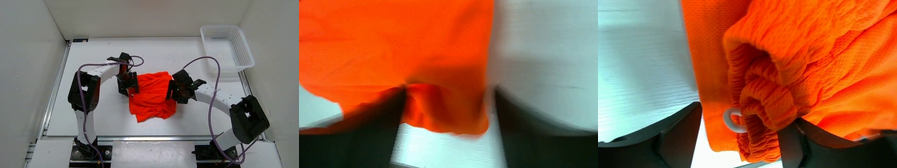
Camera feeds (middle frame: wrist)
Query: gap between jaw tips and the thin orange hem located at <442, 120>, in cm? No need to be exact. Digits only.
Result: 5
